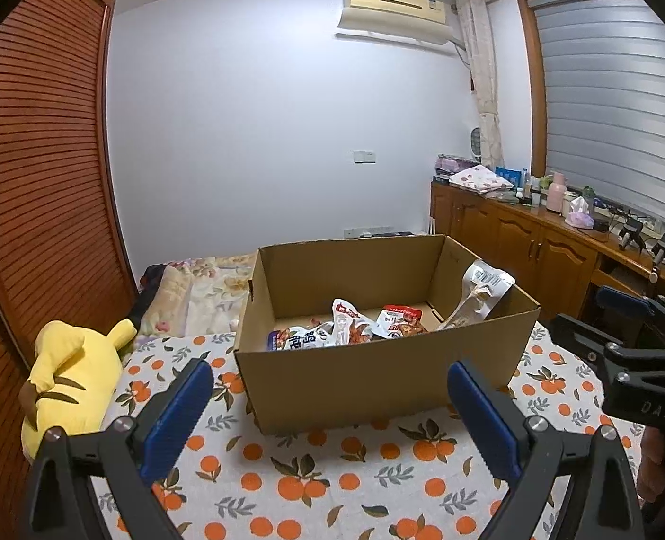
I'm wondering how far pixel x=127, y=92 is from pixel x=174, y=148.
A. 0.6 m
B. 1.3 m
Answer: A
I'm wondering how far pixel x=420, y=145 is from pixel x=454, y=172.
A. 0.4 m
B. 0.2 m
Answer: A
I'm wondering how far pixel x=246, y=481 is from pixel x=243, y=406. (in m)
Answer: 0.1 m
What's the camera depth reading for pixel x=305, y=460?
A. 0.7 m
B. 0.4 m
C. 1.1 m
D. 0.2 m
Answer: D
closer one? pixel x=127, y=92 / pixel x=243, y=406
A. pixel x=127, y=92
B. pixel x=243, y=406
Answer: B
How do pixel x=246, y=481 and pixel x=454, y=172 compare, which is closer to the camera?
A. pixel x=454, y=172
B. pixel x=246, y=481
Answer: B
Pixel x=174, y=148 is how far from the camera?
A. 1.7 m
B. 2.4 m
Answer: A
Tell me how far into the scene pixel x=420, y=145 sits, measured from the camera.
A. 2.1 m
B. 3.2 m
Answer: A
